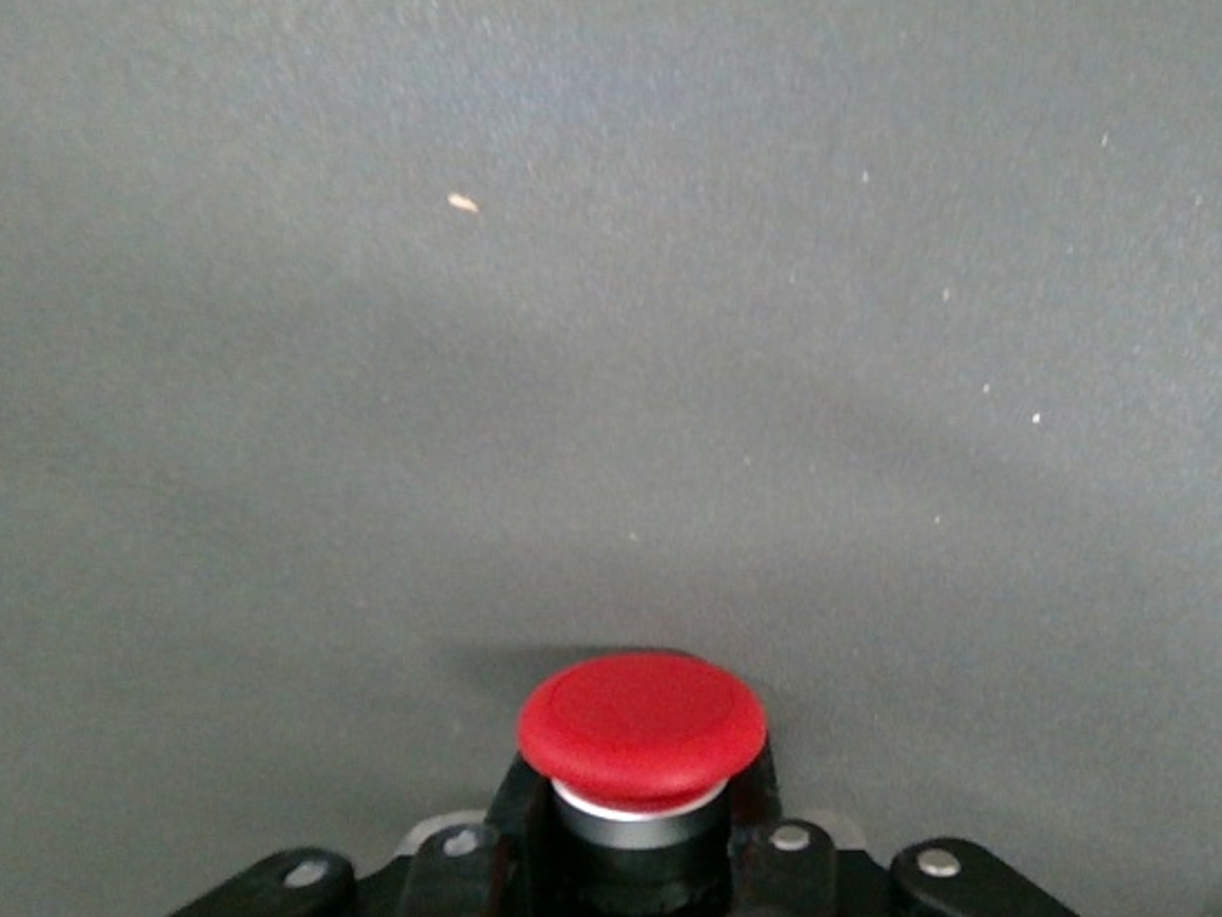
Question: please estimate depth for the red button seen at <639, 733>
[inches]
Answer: 5.1 inches.

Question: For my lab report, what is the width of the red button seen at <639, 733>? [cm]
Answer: 3.8 centimetres.

